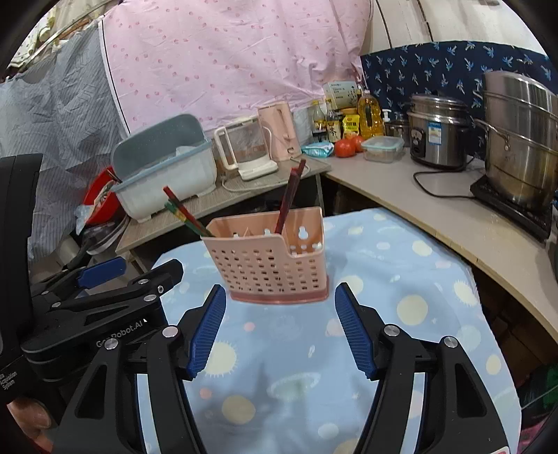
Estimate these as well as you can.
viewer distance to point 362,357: 0.072 m
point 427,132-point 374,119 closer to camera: point 427,132
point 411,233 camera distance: 0.436 m
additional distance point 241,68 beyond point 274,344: 0.451 m
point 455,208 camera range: 0.409 m
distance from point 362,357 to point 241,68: 1.068 m
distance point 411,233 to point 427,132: 0.397 m
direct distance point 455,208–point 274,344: 0.517 m
